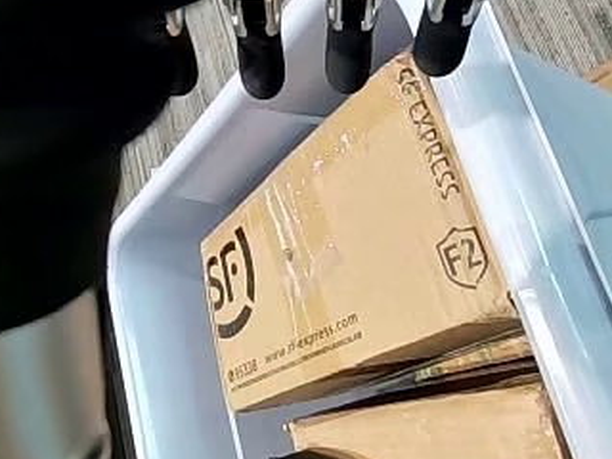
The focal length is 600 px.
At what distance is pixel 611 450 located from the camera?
0.582ft

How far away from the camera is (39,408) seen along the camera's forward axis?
2.56 inches

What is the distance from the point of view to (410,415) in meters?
0.314

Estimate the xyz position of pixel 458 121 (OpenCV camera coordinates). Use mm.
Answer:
(51, -36, 200)

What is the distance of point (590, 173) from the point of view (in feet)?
0.715

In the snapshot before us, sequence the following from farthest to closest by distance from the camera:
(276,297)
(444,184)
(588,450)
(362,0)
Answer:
(276,297) → (444,184) → (588,450) → (362,0)

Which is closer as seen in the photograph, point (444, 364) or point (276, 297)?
point (444, 364)

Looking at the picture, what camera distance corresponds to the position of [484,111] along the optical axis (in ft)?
0.645

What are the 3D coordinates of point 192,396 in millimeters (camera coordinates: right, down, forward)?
(-83, 121, 446)

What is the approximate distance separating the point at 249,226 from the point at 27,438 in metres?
0.301

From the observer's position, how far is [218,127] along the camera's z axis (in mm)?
315

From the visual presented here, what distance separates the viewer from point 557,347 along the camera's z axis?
184 millimetres

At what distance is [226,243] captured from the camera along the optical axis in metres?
0.386

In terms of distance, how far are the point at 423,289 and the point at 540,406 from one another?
2.60 inches

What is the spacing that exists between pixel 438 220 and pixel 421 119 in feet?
0.147

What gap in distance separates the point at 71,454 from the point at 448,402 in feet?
0.809

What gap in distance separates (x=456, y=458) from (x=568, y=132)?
0.531ft

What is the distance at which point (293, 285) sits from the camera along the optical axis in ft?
1.089

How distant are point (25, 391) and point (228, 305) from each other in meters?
0.326

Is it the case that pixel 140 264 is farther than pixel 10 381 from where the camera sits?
Yes

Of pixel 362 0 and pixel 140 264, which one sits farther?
pixel 140 264

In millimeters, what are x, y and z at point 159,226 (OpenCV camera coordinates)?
(-105, -2, 432)

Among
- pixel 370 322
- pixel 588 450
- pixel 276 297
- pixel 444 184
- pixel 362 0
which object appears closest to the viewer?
pixel 362 0
